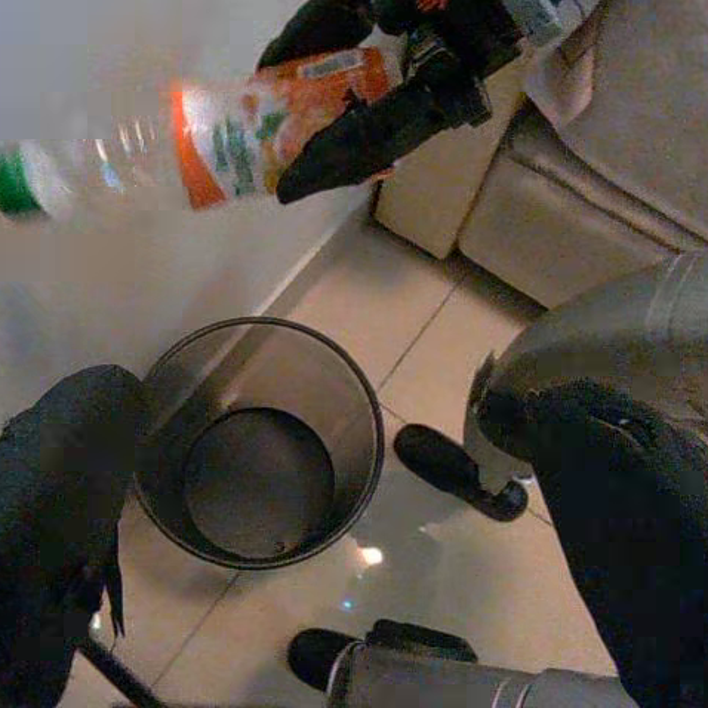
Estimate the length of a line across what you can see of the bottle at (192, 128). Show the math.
Actual span ~ 5.0 cm
Endpoints: (184, 85), (208, 207)
Apparent span = sqrt((208 - 184)**2 + (207 - 85)**2) = 124 px
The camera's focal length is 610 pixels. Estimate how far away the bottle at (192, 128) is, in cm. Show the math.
Depth = focal length * actual span / apparent span = 610 * 5.0 / 124 = 24.6 cm
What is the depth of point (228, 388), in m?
0.80
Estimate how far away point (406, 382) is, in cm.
88.0
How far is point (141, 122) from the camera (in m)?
0.25
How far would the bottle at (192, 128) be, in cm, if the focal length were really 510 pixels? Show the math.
Depth = focal length * actual span / apparent span = 510 * 5.0 / 124 = 20.6 cm
